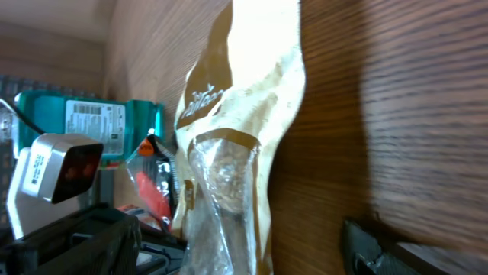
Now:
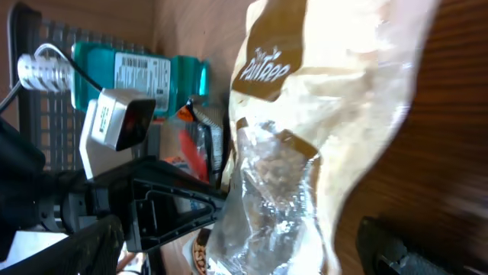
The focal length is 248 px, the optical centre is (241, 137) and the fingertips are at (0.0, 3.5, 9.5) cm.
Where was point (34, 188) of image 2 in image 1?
out of view
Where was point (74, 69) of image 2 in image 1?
[18, 118]
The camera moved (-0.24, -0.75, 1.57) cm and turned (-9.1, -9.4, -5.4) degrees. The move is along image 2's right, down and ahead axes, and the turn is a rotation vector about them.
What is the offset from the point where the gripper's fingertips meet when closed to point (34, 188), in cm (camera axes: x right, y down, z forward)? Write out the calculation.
Same point in image 1: out of view, so can't triangulate
Estimated depth ≈ 20.5 cm
Right of the camera ≈ -17.3 cm
Down from the camera ≈ 4.3 cm
Offset = (right, down, depth) - fingertips = (-17.3, 4.3, 20.5) - (0.0, 3.5, 9.5) = (-17.3, 0.8, 11.0) cm
Would the fingertips close on that exact spot? no
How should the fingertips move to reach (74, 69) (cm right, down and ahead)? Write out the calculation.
Same point in image 1: (18, 118)
Lens distortion: small
Corrected for the turn = (18, 118) rotated by (9.1, 9.4, 5.4) degrees = (82, 65)
Shift in x = 82 - 74 = 8 px, too small to triangulate
Estimated depth ≈ 23.6 cm
Right of the camera ≈ -16.1 cm
Down from the camera ≈ -6.5 cm
Offset = (right, down, depth) - fingertips = (-16.1, -6.5, 23.6) - (0.0, 3.5, 9.5) = (-16.1, -10.0, 14.1) cm
Would the fingertips close on that exact spot? no
